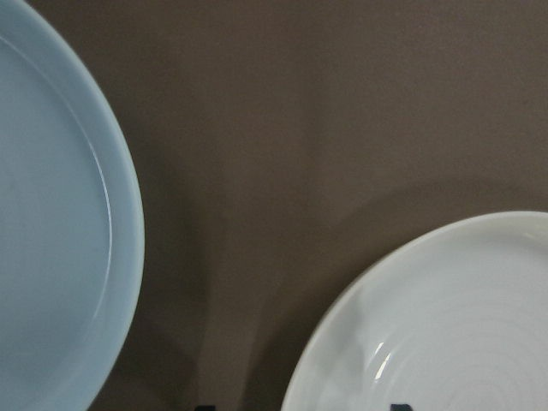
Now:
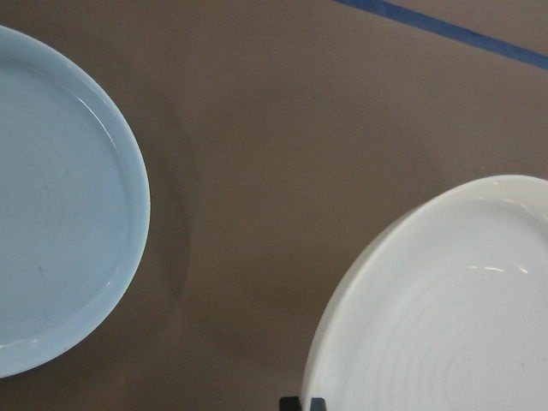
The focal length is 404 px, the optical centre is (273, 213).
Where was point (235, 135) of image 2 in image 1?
[292, 136]
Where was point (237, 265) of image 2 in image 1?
[282, 333]
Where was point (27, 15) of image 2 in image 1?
out of view
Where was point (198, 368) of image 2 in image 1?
out of view
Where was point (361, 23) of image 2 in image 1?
out of view
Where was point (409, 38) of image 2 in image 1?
out of view
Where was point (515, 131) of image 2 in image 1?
out of view
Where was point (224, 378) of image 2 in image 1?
out of view
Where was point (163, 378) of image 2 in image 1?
out of view
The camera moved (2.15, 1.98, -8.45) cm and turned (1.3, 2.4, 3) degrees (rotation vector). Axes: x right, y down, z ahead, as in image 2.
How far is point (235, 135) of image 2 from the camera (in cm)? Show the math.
Same point in image 1: (292, 136)
Lens distortion: small
Corrected for the turn = (292, 136) rotated by (-1.3, -2.4, -3) degrees = (271, 145)
Parallax in x = 271 − 235 = 36 px
Pixels from centre = 271 − 273 = -2 px
Depth = (focal length × move right − pixels from centre × move ahead) / parallax = (404 × 2.15 − (-2) × (-8.45)) / 36 = (868.6 − 16.9) / 36 = 851.7 / 36 = 23.7 cm
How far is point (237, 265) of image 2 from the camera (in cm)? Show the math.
Same point in image 1: (282, 333)
Lens distortion: small
Corrected for the turn = (282, 333) rotated by (-1.3, -2.4, -3) degrees = (272, 343)
Parallax in y = 343 − 265 = 78 px
Pixels from centre = 343 − 213 = 130 px
Depth = (focal length × move down − pixels from centre × move ahead) / parallax = (404 × 1.98 − 130 × (-8.45)) / 78 = (799.92 − (-1098.5)) / 78 = 1898.42 / 78 = 24.3 cm
